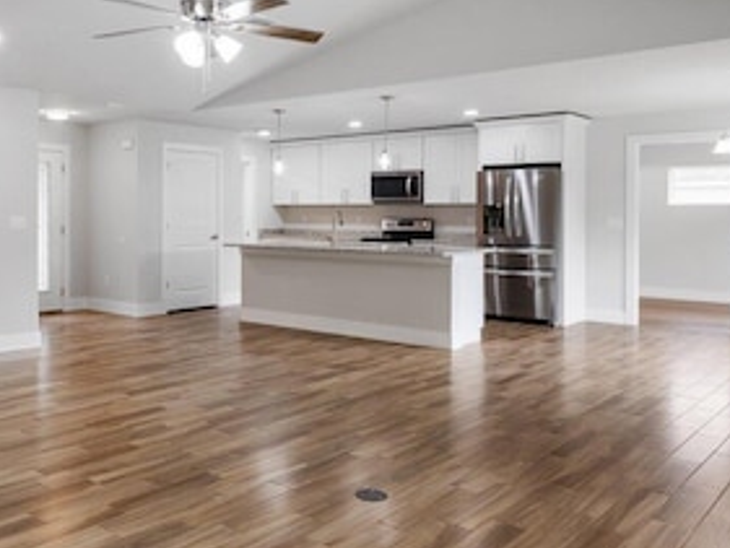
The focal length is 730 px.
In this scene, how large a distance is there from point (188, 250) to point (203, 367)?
3.75 meters

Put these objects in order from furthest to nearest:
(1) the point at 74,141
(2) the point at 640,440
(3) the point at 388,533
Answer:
(1) the point at 74,141
(2) the point at 640,440
(3) the point at 388,533

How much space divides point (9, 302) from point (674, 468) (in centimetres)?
534

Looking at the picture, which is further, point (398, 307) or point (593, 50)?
point (398, 307)

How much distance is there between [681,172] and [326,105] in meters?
6.46

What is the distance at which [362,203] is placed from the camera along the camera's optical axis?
34.2ft

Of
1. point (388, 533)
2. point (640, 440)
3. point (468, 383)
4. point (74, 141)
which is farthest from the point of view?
point (74, 141)

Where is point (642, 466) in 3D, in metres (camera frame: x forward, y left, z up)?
(4.29, -1.33, -0.95)

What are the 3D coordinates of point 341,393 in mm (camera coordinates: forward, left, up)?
(5454, 218, -842)

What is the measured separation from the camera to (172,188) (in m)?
9.18

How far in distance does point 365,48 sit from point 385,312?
103 inches

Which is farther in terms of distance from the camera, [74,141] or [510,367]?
[74,141]

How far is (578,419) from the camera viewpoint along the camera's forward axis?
5130 millimetres

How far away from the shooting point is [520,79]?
6.46 metres

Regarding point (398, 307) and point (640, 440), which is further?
point (398, 307)

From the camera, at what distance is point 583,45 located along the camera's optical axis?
562 cm

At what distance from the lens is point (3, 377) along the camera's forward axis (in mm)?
5375

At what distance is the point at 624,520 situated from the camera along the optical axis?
3.54 meters

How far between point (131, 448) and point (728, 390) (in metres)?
4.43

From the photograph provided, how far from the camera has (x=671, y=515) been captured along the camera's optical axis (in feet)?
12.0

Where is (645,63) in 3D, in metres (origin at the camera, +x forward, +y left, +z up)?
(5.94, -1.98, 1.58)

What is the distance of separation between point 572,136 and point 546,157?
15.4 inches

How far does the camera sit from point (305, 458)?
4002 mm
